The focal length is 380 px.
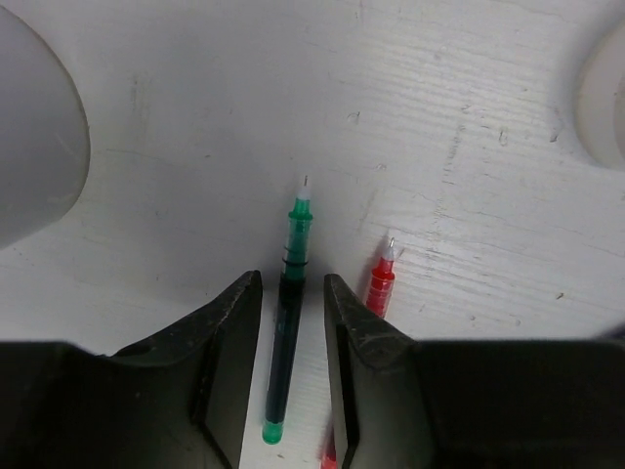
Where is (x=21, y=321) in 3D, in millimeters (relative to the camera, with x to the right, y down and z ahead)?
(-123, 36, 165)

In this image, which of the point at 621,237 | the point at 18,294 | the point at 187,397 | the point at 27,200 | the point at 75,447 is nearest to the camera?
the point at 75,447

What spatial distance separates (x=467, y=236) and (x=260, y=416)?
0.122 metres

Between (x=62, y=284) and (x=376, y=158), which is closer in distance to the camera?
(x=376, y=158)

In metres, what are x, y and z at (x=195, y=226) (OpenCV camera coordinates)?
(-0.041, -0.005, 0.145)

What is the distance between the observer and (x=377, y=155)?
13.2 centimetres

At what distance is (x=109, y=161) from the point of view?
0.137m

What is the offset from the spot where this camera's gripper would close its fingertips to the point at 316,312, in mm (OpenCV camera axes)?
(10, 13, 7)

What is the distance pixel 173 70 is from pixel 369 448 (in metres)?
0.122

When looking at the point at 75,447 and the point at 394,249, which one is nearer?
the point at 75,447

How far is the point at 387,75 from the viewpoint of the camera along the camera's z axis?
0.123m

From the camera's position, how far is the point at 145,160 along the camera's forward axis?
0.136m

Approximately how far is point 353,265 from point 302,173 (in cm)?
4.0

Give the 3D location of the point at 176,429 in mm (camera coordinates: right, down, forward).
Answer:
(-21, 31, 62)

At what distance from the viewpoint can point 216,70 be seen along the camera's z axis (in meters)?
0.124

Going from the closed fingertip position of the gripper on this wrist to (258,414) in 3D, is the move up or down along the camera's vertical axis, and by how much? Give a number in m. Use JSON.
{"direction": "down", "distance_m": 0.066}

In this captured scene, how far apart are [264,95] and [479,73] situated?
0.070 metres

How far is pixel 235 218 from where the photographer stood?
0.468 feet

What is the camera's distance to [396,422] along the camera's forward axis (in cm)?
4.5

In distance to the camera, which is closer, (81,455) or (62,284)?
(81,455)

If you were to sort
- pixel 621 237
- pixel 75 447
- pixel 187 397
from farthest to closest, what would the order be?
pixel 621 237 → pixel 187 397 → pixel 75 447

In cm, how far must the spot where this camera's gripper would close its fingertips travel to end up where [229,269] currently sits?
2.5

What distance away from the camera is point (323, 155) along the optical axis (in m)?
0.133

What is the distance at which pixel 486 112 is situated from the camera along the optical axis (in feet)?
0.411

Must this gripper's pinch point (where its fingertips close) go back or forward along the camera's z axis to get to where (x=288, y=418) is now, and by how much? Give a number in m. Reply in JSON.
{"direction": "forward", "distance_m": 0.029}

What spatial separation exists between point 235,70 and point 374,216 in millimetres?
69

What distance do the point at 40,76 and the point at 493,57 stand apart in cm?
13.9
